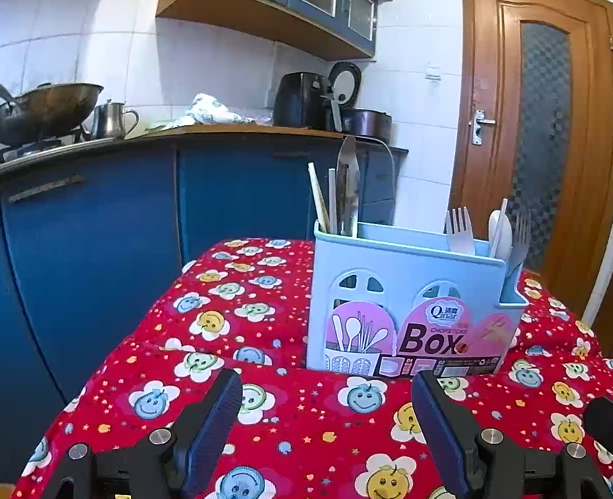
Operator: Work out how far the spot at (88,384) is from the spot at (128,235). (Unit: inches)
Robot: Best guess: 16.6 in.
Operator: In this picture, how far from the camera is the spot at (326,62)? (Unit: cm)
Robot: Its depth is about 158.2 cm.
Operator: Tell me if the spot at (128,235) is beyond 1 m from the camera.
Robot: Nope.
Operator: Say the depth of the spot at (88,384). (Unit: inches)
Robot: 7.5 in or so.
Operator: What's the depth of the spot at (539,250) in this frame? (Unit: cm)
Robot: The camera is 118.2 cm from the spot at (539,250).
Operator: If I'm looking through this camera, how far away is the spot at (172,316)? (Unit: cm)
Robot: 29.9 cm or so.
